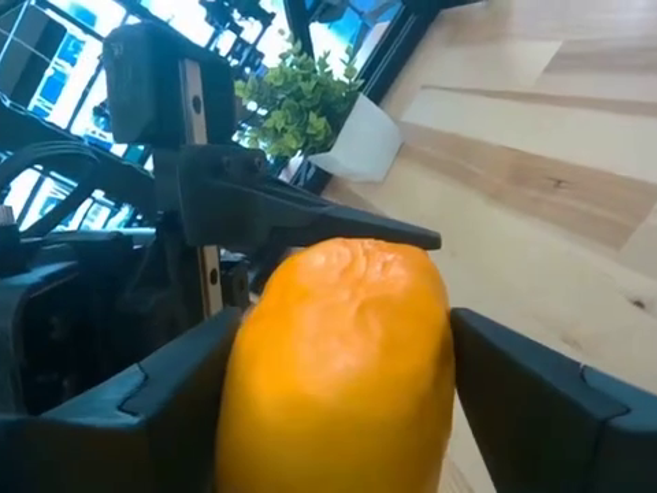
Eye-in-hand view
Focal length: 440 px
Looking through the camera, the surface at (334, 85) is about 0.391 meters away.
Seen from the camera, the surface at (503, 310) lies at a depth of 0.262 meters.
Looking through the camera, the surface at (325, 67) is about 0.392 meters away.
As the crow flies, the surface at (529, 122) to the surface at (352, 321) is 0.290 meters.
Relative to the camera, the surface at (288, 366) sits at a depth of 0.077 meters.
